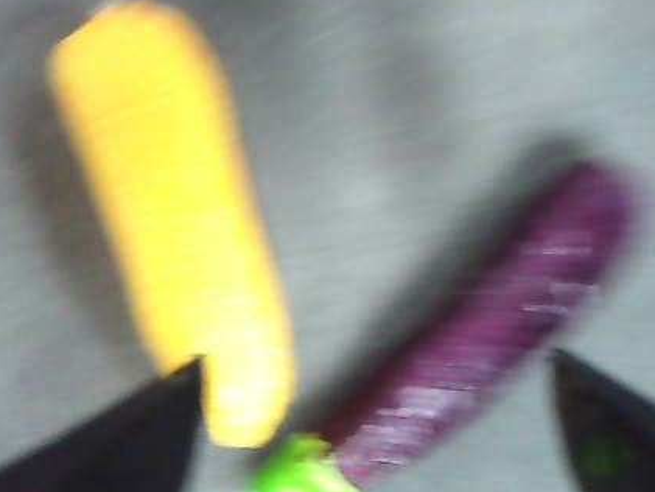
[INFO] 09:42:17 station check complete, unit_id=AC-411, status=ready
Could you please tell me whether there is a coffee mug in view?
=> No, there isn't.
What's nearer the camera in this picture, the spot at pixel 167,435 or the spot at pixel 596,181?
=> The spot at pixel 167,435
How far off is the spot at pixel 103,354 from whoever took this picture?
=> 24.3 centimeters
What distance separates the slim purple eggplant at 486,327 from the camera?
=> 23.1 centimeters
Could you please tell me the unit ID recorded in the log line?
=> AC-411
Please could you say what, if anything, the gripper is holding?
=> The gripper doesn't appear to be holding anything, as its jaws are apart.
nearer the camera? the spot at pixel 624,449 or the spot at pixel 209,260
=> The spot at pixel 624,449
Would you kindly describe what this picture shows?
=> A blurry view of a long yellow object that looks like corn or a squash and a slim purple eggplant with a bright green cap, lying on a grey surface with dark gripper jaws at the lower edges.
